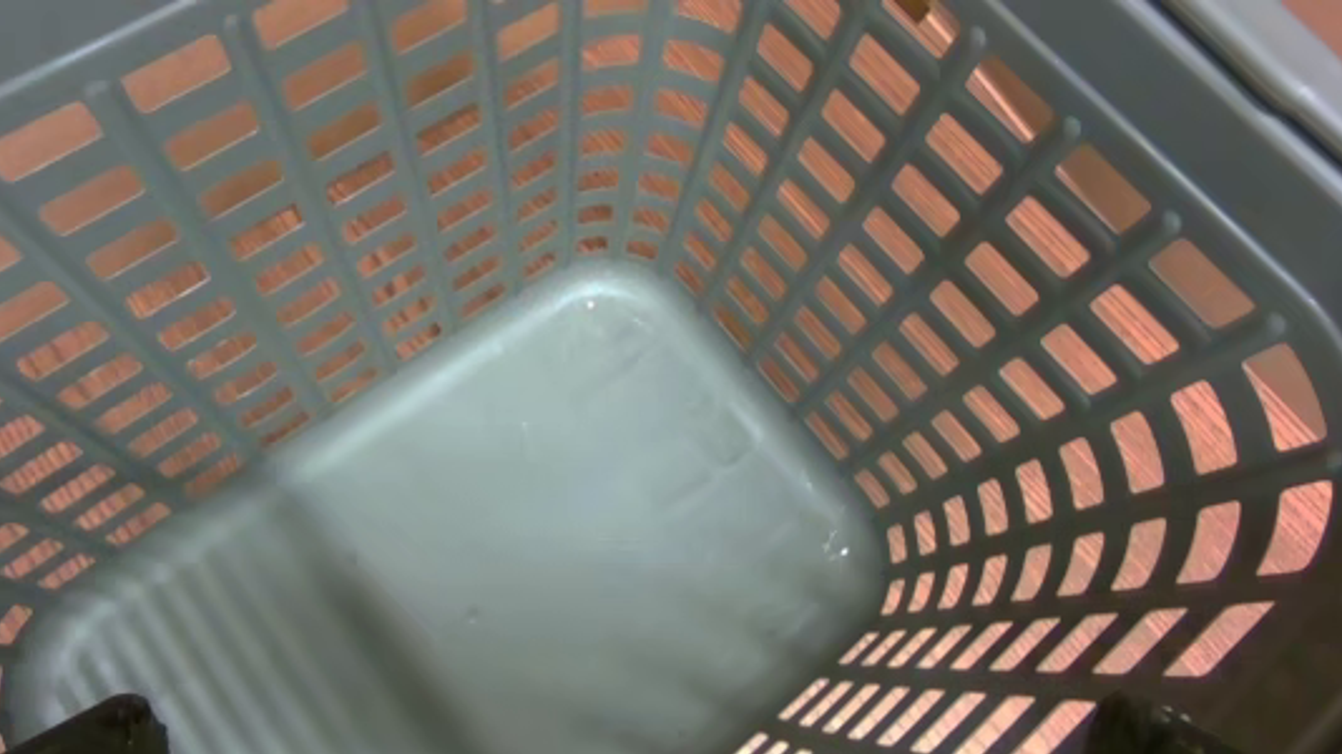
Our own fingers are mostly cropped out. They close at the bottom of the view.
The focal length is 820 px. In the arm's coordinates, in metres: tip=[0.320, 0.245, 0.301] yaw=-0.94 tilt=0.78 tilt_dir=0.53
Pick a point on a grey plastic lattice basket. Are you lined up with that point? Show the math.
Grey plastic lattice basket: pixel (576, 453)
Going straight down, the gripper lands at: (532, 730)
Gap right in the picture ≈ 0.017 m
Gap up in the picture ≈ 0.129 m
Picture right, in the arm's axes = (cos(yaw), sin(yaw)) = (cos(-0.94), sin(-0.94)) = (0.590, -0.808)
Picture up, in the arm's axes = (-sin(yaw), cos(yaw)) = (0.808, 0.590)
Move = gap right × picture right + gap up × picture up = 0.017 × (0.590, -0.808) + 0.129 × (0.808, 0.590) = (0.114, 0.062) m
New position = tip + move = (0.320, 0.245) + (0.114, 0.062) = (0.434, 0.307) m
Length of the move = √(0.114² + 0.062²) = 0.130 m
Lined up (within 0.02 m)? 0.130 ≥ 0.02, so no
